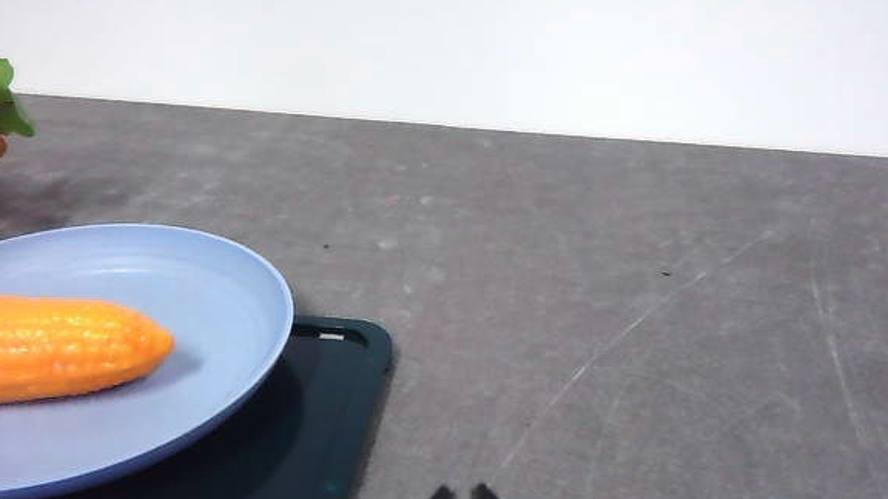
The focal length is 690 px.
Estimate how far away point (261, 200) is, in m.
0.516
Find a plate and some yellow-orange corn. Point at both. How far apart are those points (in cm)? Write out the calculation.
Plate: pixel (202, 284), depth ≈ 38.0 cm
Yellow-orange corn: pixel (26, 348), depth ≈ 28.7 cm
Difference in the image plane ≈ 5.1 cm
Depth difference = 38.0 - 28.7 = 9.3 cm
Straight-line distance = √(difference in the image plane² + depth difference²) = √(5.1² + 9.3²) = 10.6 cm
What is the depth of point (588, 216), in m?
0.522
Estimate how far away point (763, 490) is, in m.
0.293
